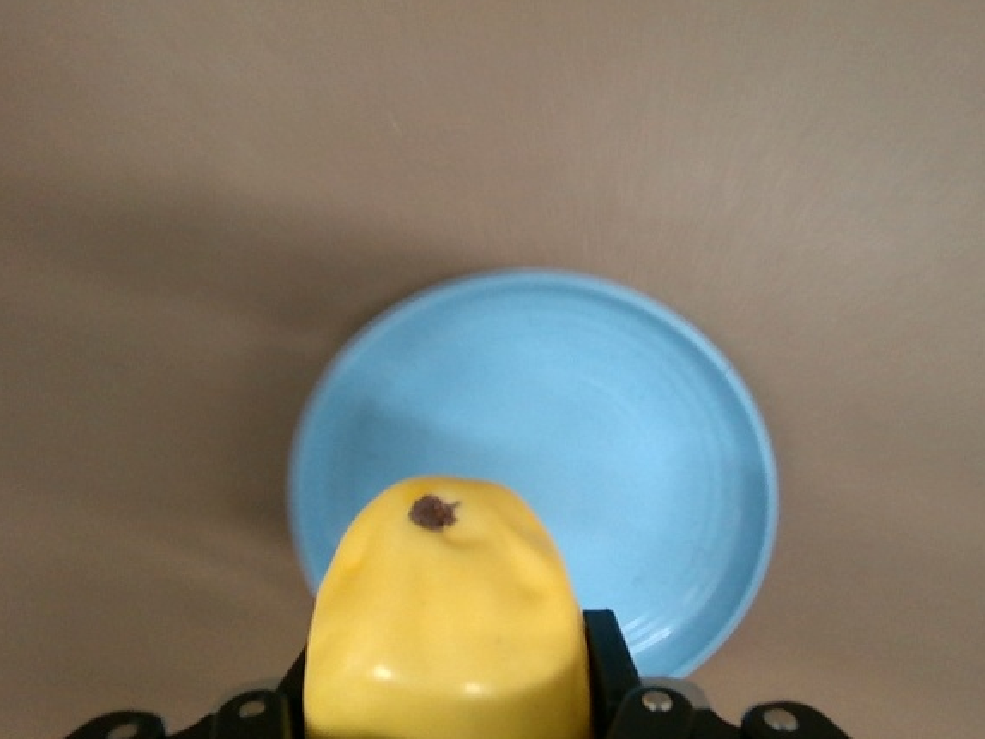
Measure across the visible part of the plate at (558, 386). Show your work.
True size ≈ 18.7 cm
Opposite edges: (313, 396), (776, 517)
Size in pixels = √((776 − 313)² + (517 − 396)²) = 479 px
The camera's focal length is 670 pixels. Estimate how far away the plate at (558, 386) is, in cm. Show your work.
Distance = focal length × true size / size in pixels = 670 × 18.7 / 479 = 26.2 cm
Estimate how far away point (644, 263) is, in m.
0.263
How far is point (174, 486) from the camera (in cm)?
29.8
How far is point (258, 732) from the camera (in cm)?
10.6
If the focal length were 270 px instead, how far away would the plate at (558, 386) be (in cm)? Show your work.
Distance = focal length × true size / size in pixels = 270 × 18.7 / 479 = 10.5 cm
